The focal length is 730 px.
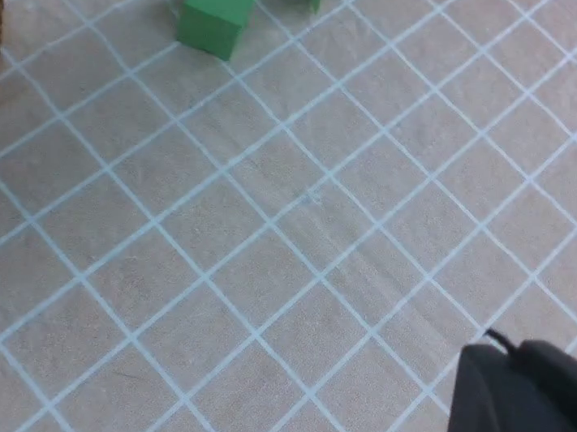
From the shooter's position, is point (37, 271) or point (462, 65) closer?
point (37, 271)

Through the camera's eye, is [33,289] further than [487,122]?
No

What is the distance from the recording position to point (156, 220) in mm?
389

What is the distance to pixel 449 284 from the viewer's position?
16.62 inches

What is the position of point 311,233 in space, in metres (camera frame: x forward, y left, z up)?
(0.412, -0.013, -0.010)

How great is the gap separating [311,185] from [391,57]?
0.374ft

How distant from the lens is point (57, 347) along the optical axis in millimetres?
347

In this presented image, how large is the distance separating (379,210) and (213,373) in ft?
0.46

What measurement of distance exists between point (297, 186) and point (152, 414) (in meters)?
0.15

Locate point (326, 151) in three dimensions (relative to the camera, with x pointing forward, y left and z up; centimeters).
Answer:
(43.8, -2.2, 3.9)

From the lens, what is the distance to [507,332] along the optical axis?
1.376 feet

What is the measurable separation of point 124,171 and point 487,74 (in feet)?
0.82

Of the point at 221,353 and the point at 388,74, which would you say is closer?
the point at 221,353

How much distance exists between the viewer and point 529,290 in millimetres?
435

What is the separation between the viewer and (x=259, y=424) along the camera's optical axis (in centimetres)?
35.8

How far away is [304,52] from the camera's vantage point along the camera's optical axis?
46.5 cm

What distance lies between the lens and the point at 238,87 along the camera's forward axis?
0.44m

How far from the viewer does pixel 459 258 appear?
1.415 feet

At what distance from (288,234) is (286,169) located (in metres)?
0.04

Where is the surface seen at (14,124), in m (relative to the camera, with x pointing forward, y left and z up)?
(0.389, 0.150, 0.050)

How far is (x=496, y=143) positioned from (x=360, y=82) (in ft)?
0.31
